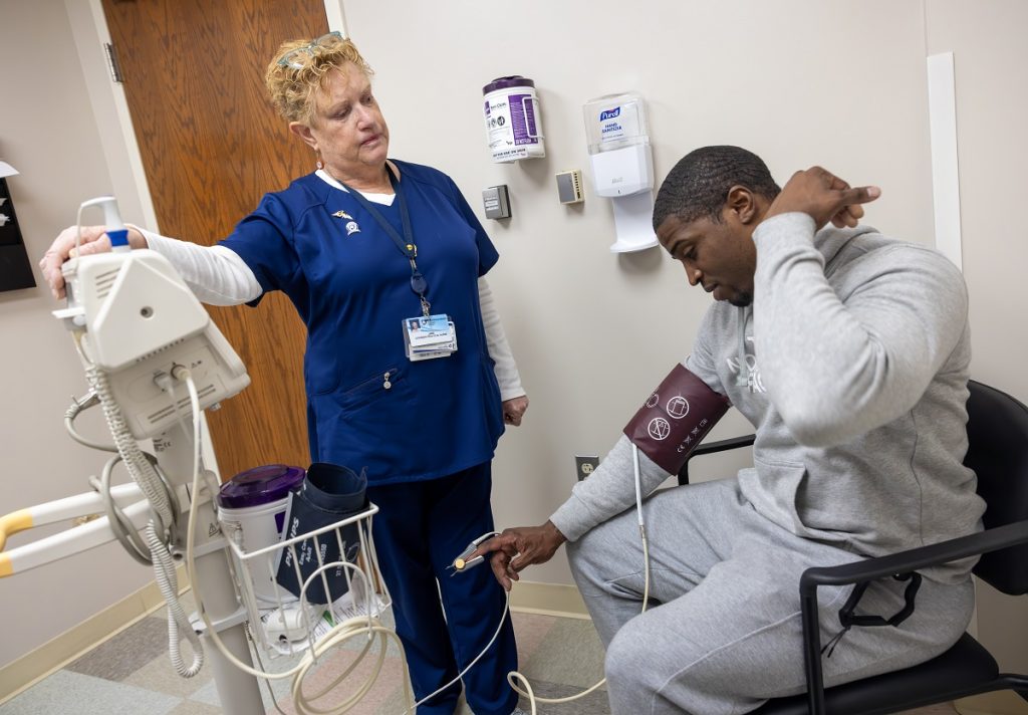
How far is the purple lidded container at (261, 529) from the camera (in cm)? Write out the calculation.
Edge pixels: (282, 464), (263, 607)
Physical size ≈ 18.6 cm
Size in the image = √((282 − 263)² + (607 − 464)²) = 144 px
Focal length ≈ 690 px
Distance = focal length × physical size / size in the image = 690 × 18.6 / 144 = 89.1 cm
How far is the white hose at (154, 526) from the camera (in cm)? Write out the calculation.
Edge pixels: (99, 369), (191, 677)
Physical size ≈ 37.3 cm
Size in the image = √((191 − 99)² + (677 − 369)²) = 321 px
Distance = focal length × physical size / size in the image = 690 × 37.3 / 321 = 80.2 cm
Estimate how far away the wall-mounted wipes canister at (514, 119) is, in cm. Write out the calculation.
Edge pixels: (507, 76), (518, 160)
Physical size ≈ 21.5 cm
Size in the image = √((518 − 507)² + (160 − 76)²) = 85 px
Distance = focal length × physical size / size in the image = 690 × 21.5 / 85 = 174.5 cm
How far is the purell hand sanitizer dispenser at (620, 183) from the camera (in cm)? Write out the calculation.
Edge pixels: (612, 94), (636, 252)
Physical size ≈ 39.1 cm
Size in the image = √((636 − 612)² + (252 − 94)²) = 160 px
Distance = focal length × physical size / size in the image = 690 × 39.1 / 160 = 168.6 cm
